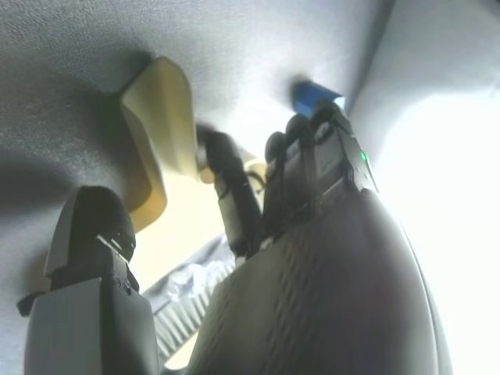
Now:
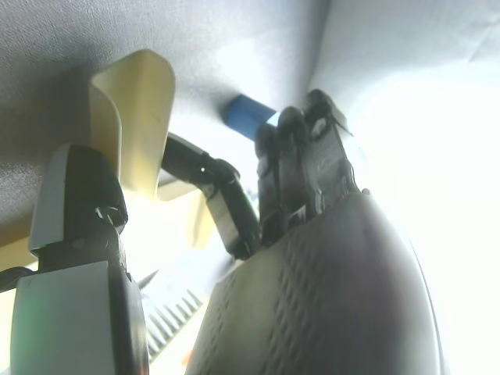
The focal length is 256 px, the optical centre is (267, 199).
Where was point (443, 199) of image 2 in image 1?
[468, 202]
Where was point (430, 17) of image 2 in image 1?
[465, 51]
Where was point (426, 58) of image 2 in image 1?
[460, 82]
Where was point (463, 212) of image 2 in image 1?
[486, 213]
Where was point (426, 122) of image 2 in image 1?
[457, 134]
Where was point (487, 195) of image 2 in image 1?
out of view
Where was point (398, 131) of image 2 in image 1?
[432, 140]
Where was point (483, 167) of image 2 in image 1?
out of view
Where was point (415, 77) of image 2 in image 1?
[450, 97]
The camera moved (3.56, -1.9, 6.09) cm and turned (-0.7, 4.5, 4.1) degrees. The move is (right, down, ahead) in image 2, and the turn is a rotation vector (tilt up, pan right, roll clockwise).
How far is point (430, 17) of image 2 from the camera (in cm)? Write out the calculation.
Match in image 1: (465, 51)
Lens distortion: small
Corrected for the turn = (465, 51) rotated by (0.7, -4.5, -4.1) degrees = (426, 42)
Shift in y = 42 - 17 = 25 px
Pixels from centre = 42 - 199 = -157 px
Depth = (focal length * move down - pixels from centre * move ahead) / shift = (256 * (-1.9) - (-157) * 6.09) / 25 = (-486.4 - (-956.13)) / 25 = 469.73 / 25 = 18.8 cm
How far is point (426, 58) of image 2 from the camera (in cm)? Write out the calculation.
Match in image 1: (460, 82)
Lens distortion: small
Corrected for the turn = (460, 82) rotated by (0.7, -4.5, -4.1) degrees = (423, 72)
Shift in y = 72 - 58 = 14 px
Pixels from centre = 72 - 199 = -127 px
Depth = (focal length * move down - pixels from centre * move ahead) / shift = (256 * (-1.9) - (-127) * 6.09) / 14 = (-486.4 - (-773.43)) / 14 = 287.03 / 14 = 20.5 cm
